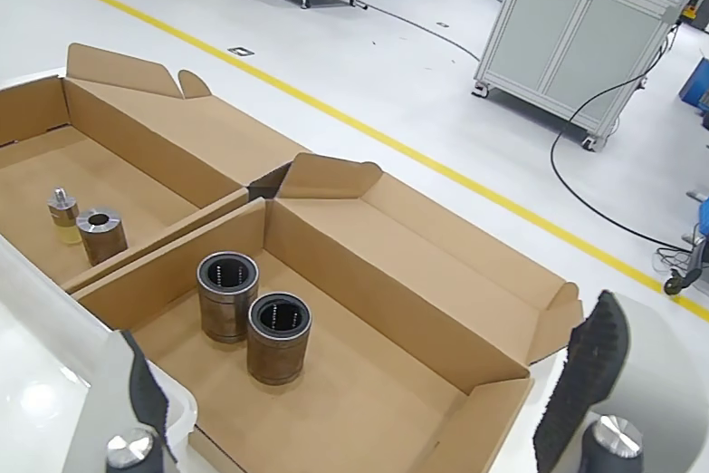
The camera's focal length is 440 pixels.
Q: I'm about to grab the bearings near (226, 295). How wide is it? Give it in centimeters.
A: 4.6 centimeters
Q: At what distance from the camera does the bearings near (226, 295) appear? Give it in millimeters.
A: 366 millimeters
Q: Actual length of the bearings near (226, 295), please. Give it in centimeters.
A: 8.6 centimeters
